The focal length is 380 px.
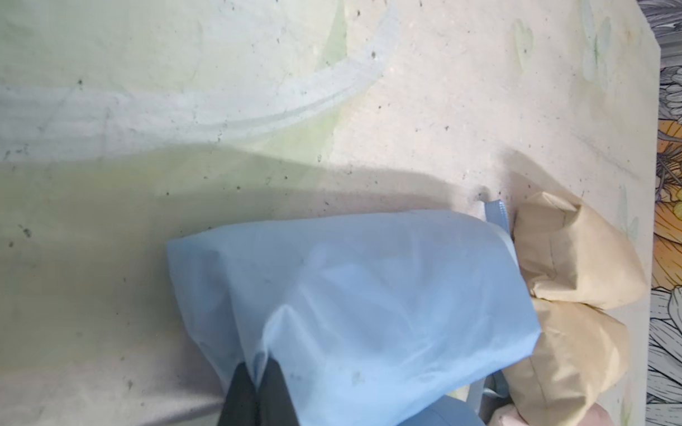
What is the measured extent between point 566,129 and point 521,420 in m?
0.24

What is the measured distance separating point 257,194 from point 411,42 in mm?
123

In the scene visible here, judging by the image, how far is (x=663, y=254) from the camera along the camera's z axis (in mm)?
756

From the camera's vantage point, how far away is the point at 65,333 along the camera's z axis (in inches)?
3.63

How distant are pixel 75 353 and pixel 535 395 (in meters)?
0.26

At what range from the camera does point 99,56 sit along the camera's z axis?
91mm

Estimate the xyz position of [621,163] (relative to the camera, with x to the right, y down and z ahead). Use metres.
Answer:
(0.330, -0.061, 0.535)

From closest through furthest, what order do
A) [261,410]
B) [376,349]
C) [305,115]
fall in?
1. [261,410]
2. [376,349]
3. [305,115]

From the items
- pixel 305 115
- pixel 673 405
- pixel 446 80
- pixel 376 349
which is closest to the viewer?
pixel 376 349

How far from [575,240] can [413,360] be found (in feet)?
0.59

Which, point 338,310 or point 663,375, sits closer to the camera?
point 338,310

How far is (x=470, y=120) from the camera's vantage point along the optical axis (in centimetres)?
25.4

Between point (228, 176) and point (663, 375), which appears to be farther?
point (663, 375)

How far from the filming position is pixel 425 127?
217 mm

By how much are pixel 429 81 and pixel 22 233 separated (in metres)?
0.20

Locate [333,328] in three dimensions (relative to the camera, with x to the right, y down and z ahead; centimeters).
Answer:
(-0.4, 3.0, 11.3)

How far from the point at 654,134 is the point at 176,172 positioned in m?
0.77

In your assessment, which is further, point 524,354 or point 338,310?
point 524,354

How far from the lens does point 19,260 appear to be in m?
0.08

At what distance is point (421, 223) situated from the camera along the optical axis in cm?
17.4

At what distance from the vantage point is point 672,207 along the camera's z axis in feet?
2.47

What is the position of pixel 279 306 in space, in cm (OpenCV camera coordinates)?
(-1.7, 2.3, 10.2)

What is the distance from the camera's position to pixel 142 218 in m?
0.10
